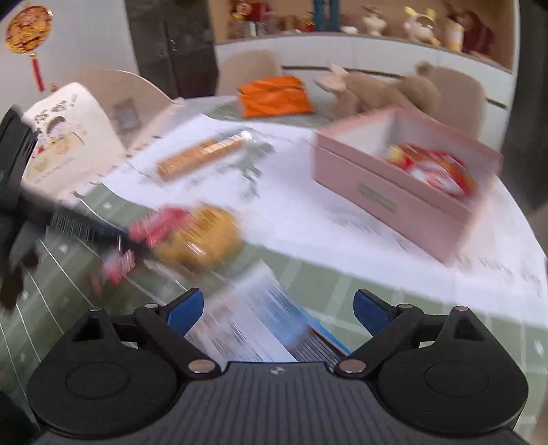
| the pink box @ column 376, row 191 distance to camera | 243 millimeters |
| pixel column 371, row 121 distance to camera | 330 millimeters |
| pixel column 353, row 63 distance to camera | 1011 millimeters |
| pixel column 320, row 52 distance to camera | 1036 millimeters |
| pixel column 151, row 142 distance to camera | 503 millimeters |
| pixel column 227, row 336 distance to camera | 183 millimeters |
